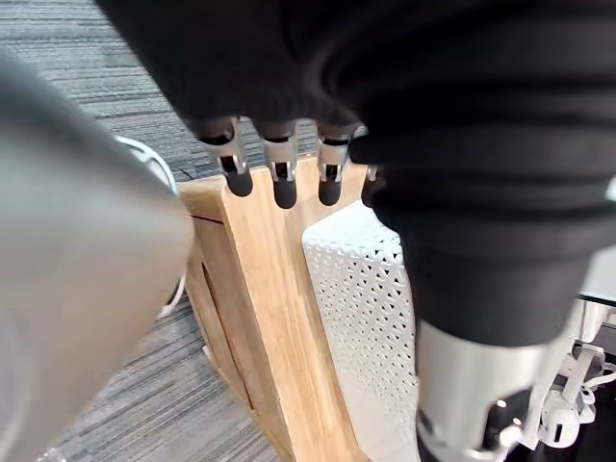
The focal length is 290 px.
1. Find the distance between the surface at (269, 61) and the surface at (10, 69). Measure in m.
approximately 0.095 meters
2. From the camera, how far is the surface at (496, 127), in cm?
approximately 4.7 centimeters
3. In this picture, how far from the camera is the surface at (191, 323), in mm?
approximately 636 millimeters
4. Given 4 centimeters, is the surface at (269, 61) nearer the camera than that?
no
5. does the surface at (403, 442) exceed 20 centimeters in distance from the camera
yes
